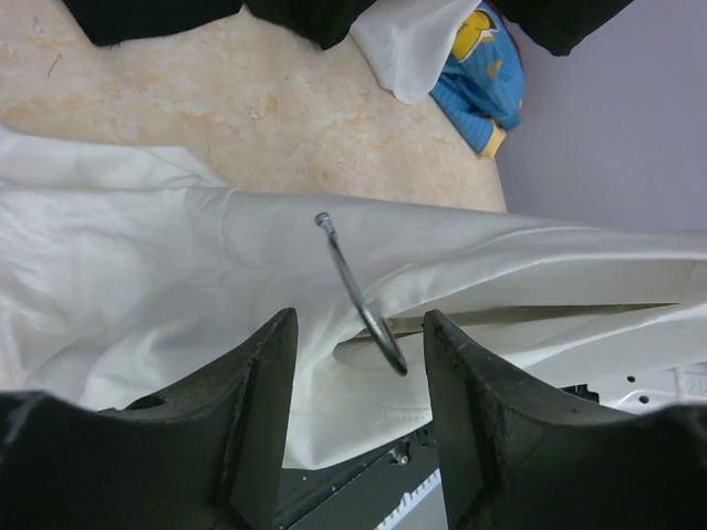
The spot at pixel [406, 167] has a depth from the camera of 53 cm.
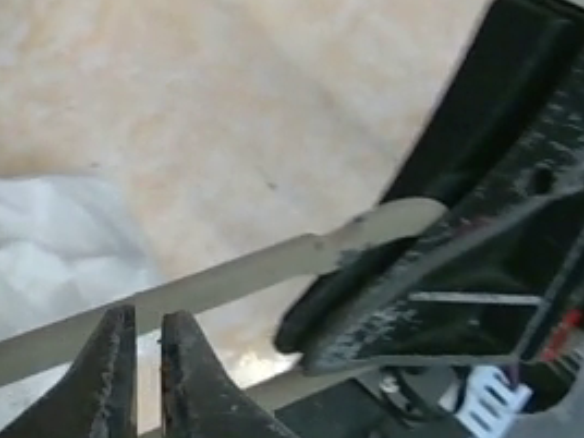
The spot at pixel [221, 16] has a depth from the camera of 59 cm.
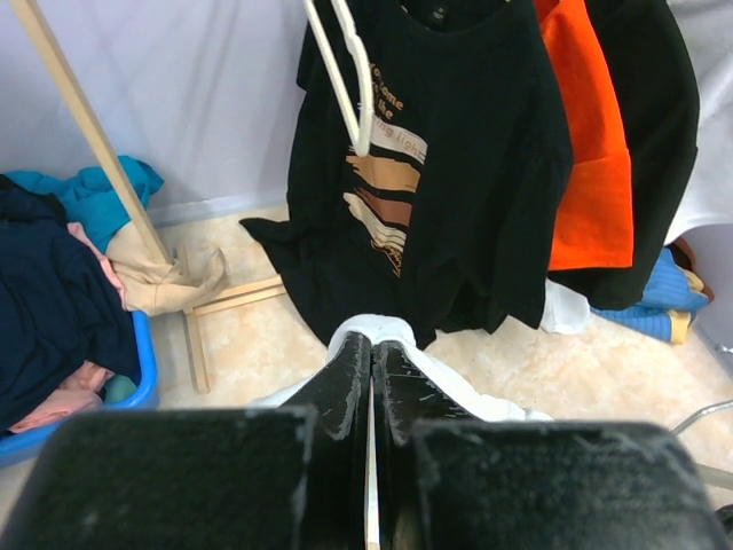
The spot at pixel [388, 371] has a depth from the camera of 10 cm.
